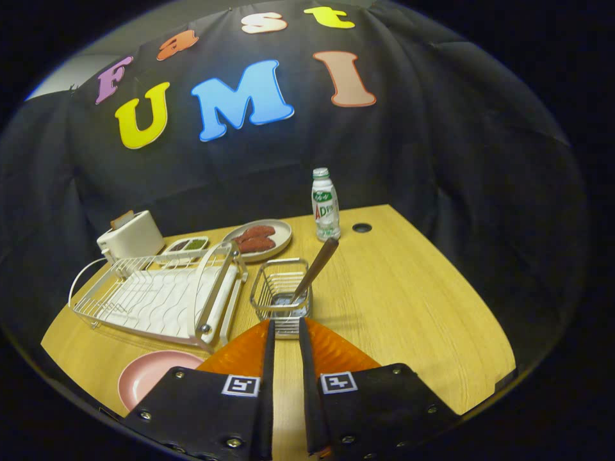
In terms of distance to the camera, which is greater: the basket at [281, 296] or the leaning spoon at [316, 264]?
the basket
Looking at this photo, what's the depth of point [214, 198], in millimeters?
660 mm
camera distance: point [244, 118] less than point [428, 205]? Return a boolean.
true
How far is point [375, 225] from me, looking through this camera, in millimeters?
544 mm
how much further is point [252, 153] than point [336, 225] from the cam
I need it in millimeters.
118 mm
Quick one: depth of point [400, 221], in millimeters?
537 mm
